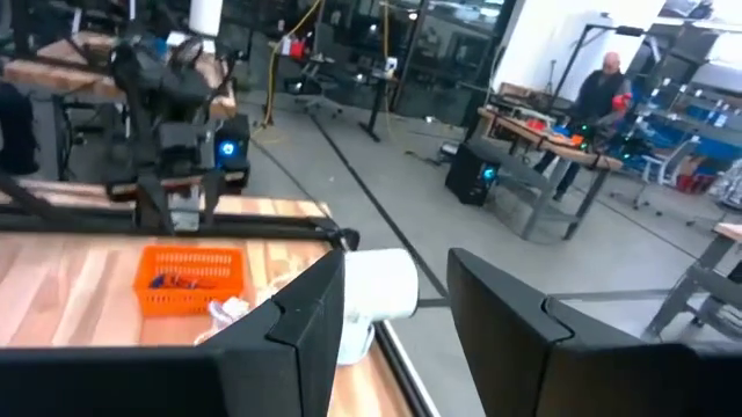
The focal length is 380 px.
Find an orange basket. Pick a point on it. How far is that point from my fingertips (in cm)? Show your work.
Where the fingertips would meet: at (406, 271), depth ≈ 10.9 cm
Orange basket: at (191, 264), depth ≈ 63.8 cm
Forward = object depth − fingertip depth = 63.8 − 10.9 = 52.9 cm
Right of the fingertips ≈ -31.1 cm
Down from the fingertips ≈ 7.9 cm
Straight-line distance = √(forward² + right² + down²) = √(52.9² + (-31.1)² + 7.9²) = 61.9 cm
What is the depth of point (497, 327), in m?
0.076
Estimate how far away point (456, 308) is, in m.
0.099
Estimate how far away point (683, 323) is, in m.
2.611
